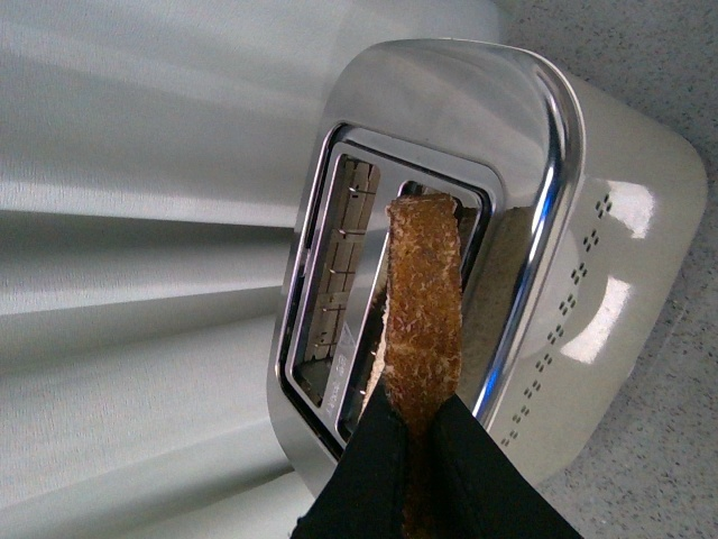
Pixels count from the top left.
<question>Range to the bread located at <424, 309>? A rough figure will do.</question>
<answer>9 centimeters.</answer>
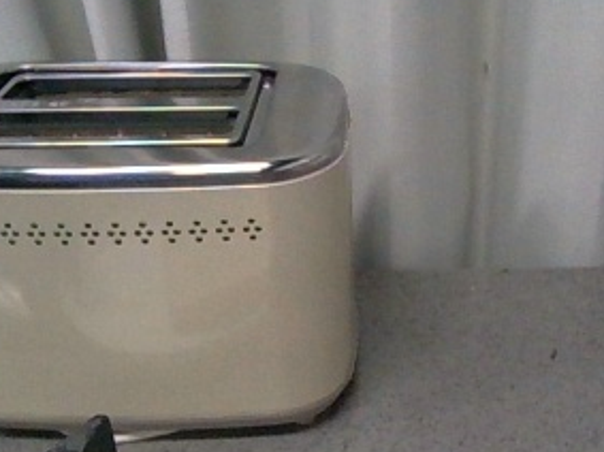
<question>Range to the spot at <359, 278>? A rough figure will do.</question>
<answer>66 centimeters.</answer>
